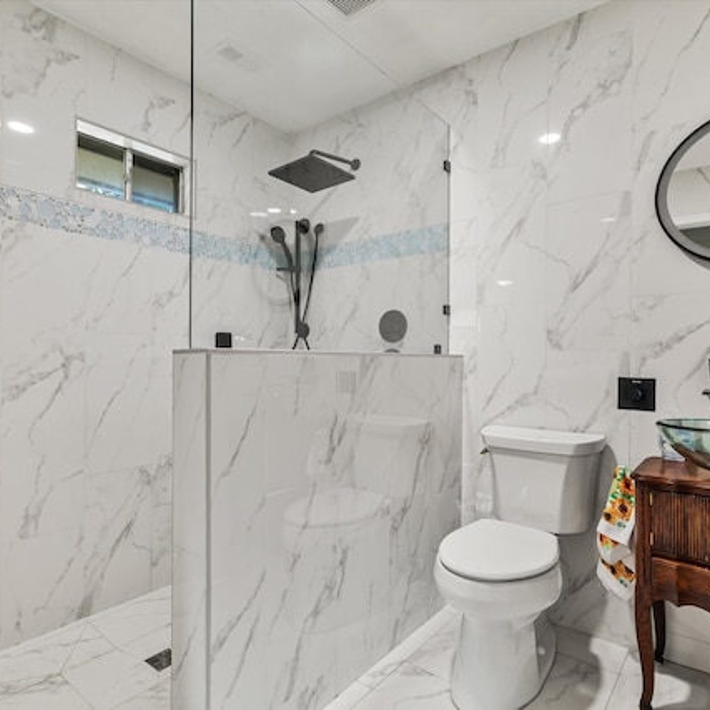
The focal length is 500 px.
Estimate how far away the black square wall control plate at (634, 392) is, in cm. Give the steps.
Edge pixels: (617, 394), (656, 394)
True size ≈ 15.2 cm
Size in pixels = 656 − 617 = 39 px
Distance from the camera = focal length × true size ÷ size in pixels = 500 × 15.2 ÷ 39 = 194.9 cm
